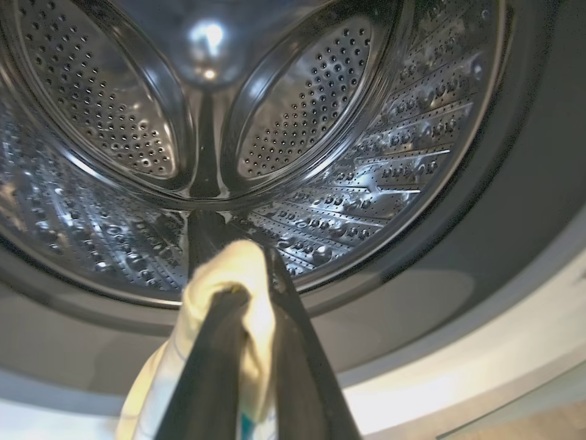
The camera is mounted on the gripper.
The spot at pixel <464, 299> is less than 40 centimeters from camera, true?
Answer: Yes
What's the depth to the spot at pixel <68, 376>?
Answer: 15.9 centimeters
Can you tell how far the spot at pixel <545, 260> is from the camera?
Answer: 14.4 centimeters
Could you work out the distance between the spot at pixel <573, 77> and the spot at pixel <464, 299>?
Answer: 11.7 centimeters
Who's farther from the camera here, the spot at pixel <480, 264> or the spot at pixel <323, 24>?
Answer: The spot at pixel <323, 24>
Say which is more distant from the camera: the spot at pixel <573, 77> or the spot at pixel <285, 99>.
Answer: The spot at pixel <285, 99>
